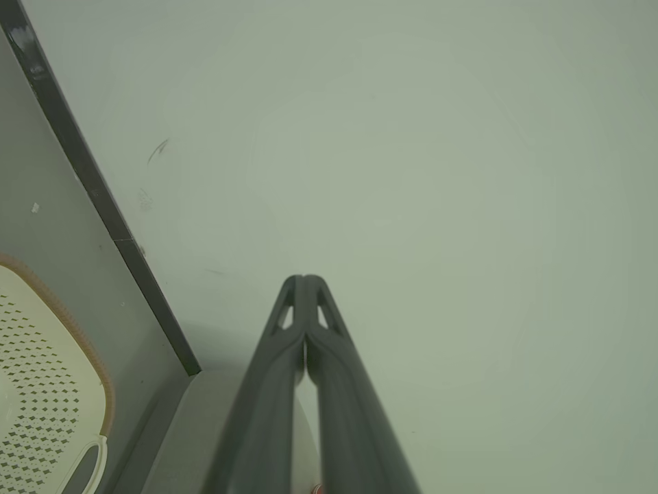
From where the camera sits, does the pale wall at pixel (x=419, y=171) lie nearer than pixel (x=288, y=42)? (Y/N)
N
Estimate depth: the black baseboard at pixel (x=77, y=158). I need it in centimetres.
Close to 60.0cm.
Work out how far the pale wall at pixel (x=419, y=171) is from the black baseboard at pixel (x=77, y=158). I need it in centimetres.
roughly 62.6cm
depth from camera for pixel (x=220, y=81)
I need it in centimetres.
About 51.6cm.
Seen from the camera, which is farther off, pixel (x=481, y=298) or pixel (x=55, y=252)?
Pixel (x=481, y=298) is further.
Please tell me the depth of pixel (x=72, y=254) as seen from the camera. I need it in centimetres.
Roughly 59.4cm.
please estimate depth for pixel (x=558, y=259)
I need it in centimetres.
Close to 61.2cm.
